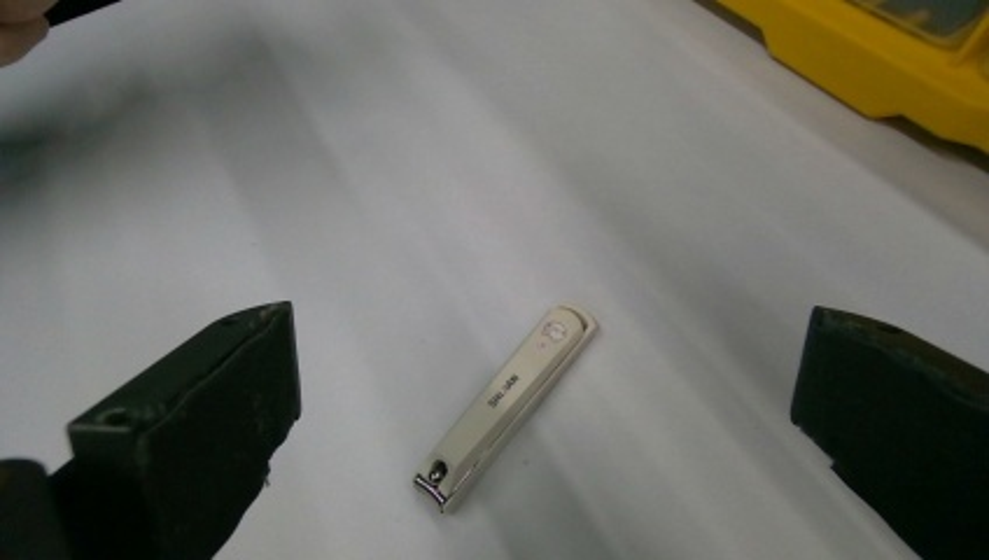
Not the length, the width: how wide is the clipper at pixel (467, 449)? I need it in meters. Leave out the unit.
0.014
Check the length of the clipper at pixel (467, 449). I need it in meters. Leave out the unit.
0.069
